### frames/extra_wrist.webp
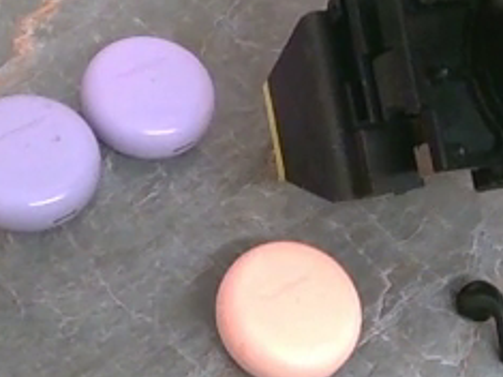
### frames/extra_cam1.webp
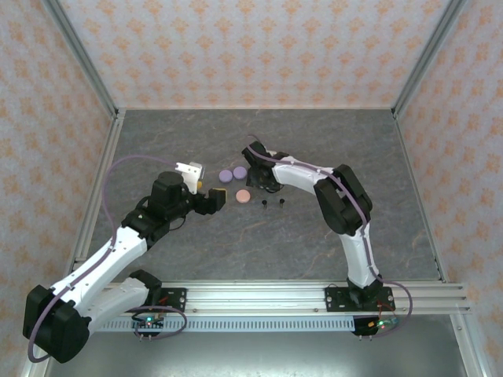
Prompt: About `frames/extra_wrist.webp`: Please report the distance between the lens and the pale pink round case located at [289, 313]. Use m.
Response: 0.275 m.

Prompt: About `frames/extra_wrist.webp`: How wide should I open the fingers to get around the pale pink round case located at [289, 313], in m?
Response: 0.048 m.

